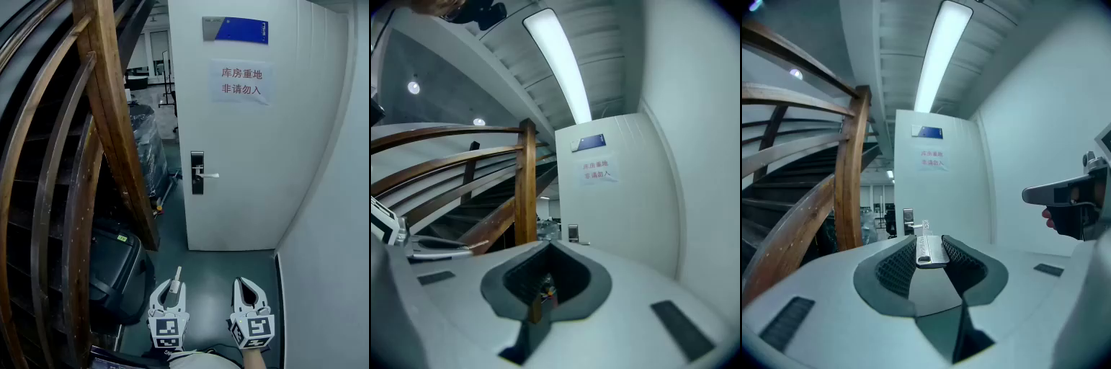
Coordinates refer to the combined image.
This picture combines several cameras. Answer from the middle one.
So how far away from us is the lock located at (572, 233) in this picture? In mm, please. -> 737 millimeters
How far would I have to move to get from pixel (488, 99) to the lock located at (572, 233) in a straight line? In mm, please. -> 1879 millimeters
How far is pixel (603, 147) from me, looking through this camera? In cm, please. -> 77.8 centimeters
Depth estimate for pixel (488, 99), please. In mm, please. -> 1125 millimeters
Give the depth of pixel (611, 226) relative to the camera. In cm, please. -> 65.8 centimeters
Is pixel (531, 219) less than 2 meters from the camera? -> Yep
